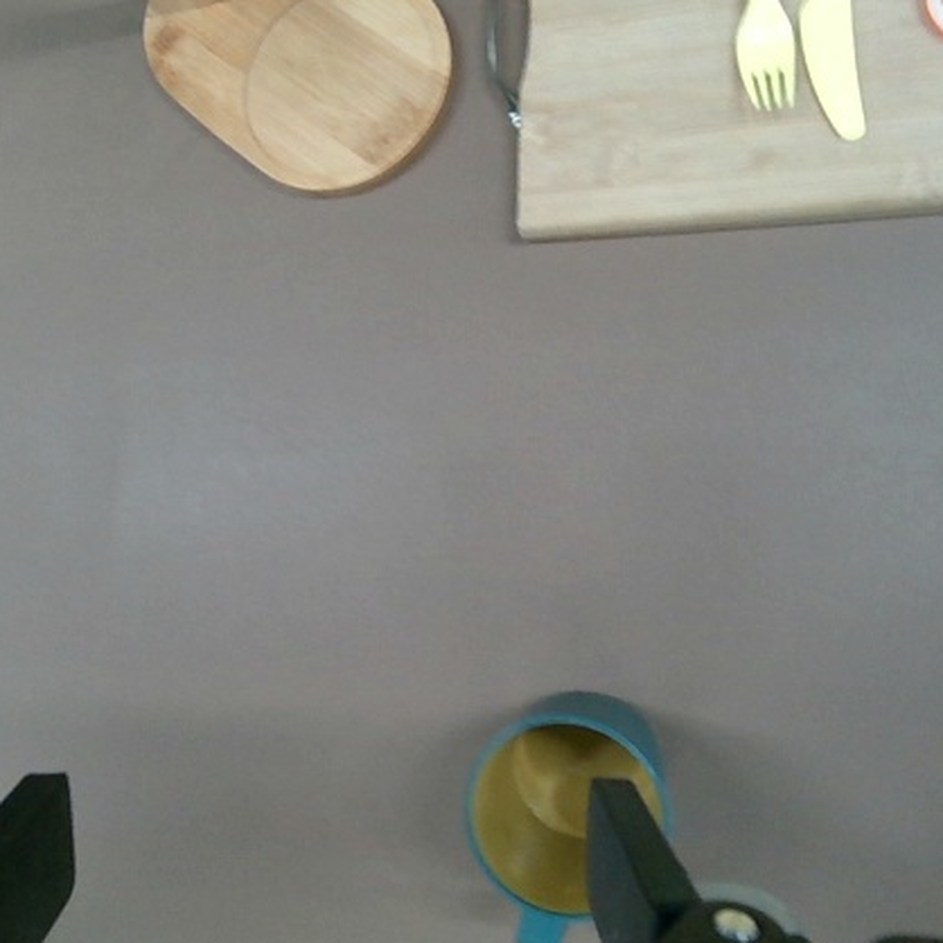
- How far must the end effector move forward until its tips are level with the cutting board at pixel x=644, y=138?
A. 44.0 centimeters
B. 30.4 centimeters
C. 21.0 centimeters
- B
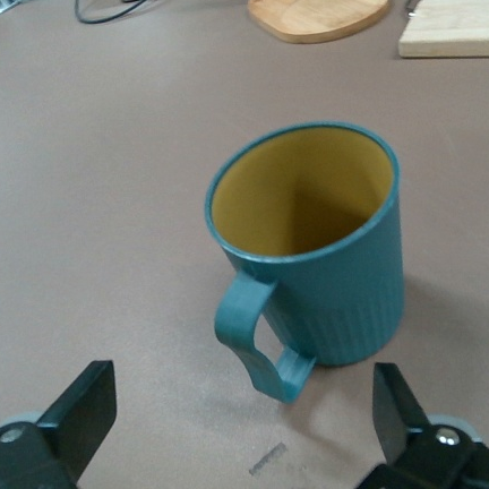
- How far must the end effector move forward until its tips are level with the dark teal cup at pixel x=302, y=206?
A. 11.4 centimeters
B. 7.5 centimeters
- B
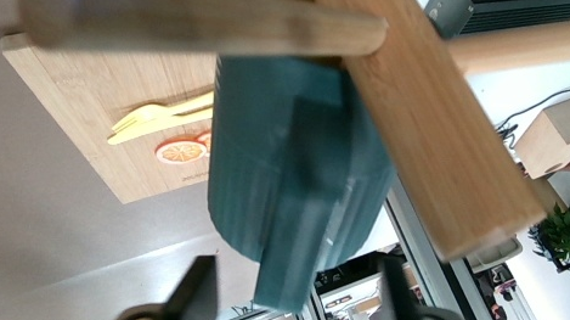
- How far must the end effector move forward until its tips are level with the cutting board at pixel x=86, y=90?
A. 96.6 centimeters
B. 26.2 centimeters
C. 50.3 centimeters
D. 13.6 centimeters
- B
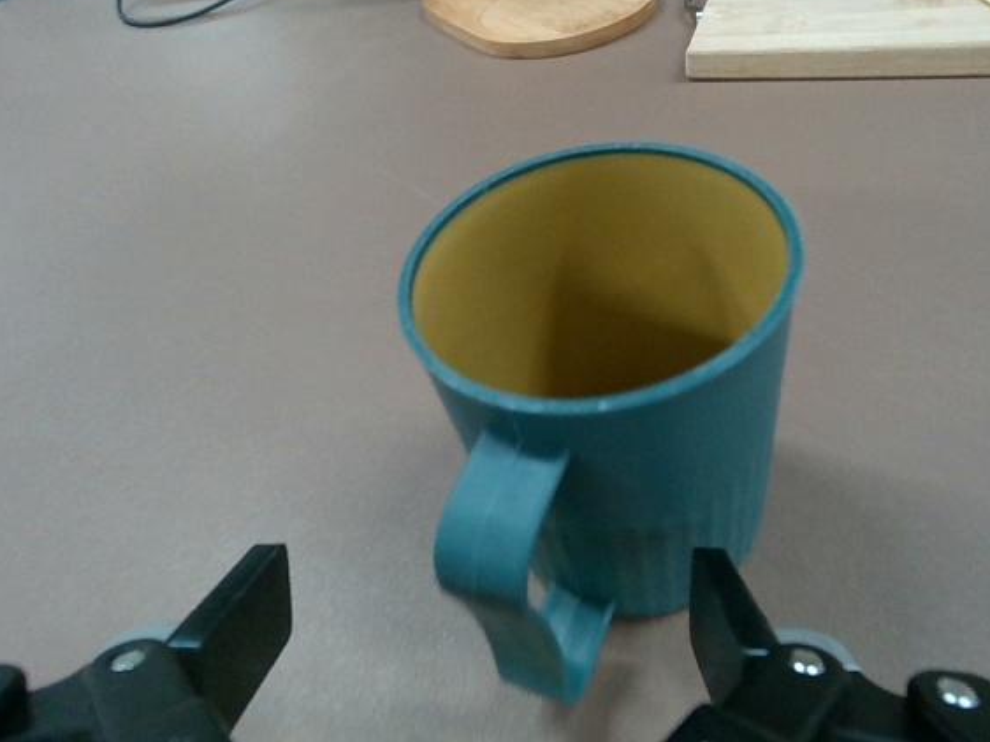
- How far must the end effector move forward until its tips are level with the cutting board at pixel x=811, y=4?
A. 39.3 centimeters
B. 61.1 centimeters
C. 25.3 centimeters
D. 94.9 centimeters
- C
